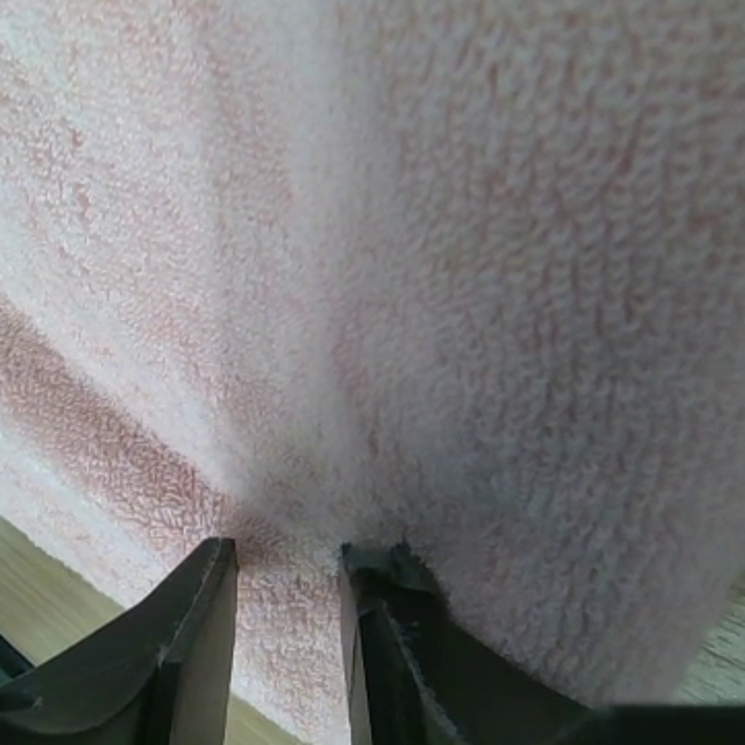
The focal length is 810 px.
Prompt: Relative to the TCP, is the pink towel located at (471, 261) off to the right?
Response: Yes.

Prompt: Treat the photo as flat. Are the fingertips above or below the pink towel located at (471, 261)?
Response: Below.

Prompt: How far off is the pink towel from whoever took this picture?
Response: About 87 mm.

